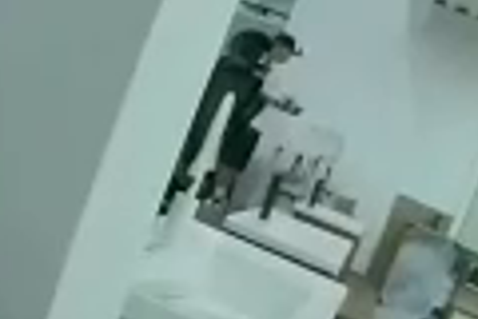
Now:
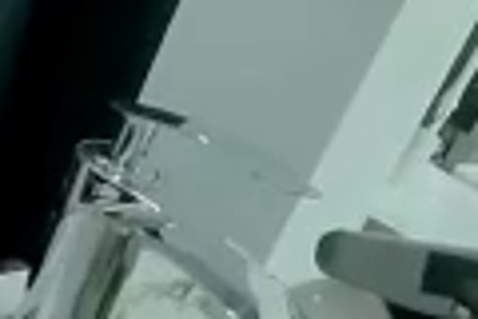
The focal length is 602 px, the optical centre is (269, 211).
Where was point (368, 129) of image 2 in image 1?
[106, 225]
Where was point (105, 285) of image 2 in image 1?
out of view
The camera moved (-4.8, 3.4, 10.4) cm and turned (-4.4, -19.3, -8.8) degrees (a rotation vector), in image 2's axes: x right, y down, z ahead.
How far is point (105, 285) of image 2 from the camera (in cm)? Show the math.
Match in image 1: out of view, so can't triangulate
Depth by eye ≈ 26.2 cm
